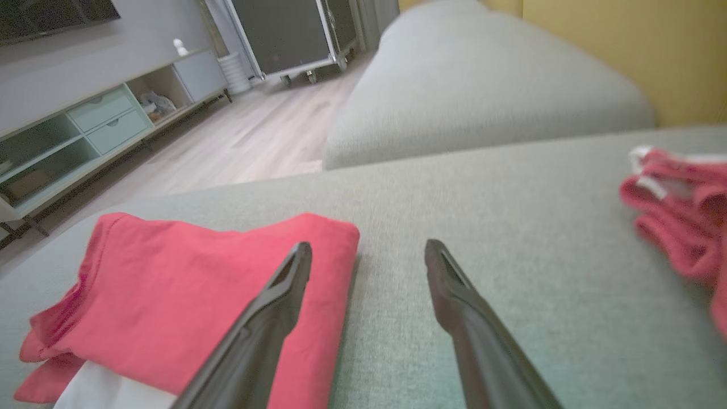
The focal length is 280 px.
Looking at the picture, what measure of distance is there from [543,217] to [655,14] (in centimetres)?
50.5

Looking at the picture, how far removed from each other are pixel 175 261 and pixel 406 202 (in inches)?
7.28

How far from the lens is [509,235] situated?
0.193 metres

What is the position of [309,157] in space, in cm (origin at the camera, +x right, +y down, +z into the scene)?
(-25.3, -32.5, 131.1)

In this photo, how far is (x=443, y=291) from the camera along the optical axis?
8.4 centimetres

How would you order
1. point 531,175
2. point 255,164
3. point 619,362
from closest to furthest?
point 619,362, point 531,175, point 255,164

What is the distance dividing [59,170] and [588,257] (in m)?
2.439

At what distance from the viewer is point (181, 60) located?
2158 millimetres

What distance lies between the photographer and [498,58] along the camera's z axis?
0.565 metres

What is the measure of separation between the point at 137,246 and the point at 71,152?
2.217 meters

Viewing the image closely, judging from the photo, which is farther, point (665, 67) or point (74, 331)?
point (665, 67)

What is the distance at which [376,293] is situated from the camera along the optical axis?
7.15 inches

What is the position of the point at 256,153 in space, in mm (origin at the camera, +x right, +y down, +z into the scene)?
(-579, -395, 1506)

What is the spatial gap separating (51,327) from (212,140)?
2.034 meters

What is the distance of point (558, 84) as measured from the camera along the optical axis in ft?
1.442

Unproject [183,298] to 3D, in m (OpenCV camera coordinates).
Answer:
(-0.111, 0.044, 0.170)

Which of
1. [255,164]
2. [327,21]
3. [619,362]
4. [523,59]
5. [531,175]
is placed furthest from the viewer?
[327,21]

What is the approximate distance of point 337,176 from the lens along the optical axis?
34.3 cm

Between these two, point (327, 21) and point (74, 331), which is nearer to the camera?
point (74, 331)

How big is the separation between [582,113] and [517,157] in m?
0.225

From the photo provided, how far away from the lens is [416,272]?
0.612 ft

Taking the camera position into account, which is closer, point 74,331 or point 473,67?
point 74,331

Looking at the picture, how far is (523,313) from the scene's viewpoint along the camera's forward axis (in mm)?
150
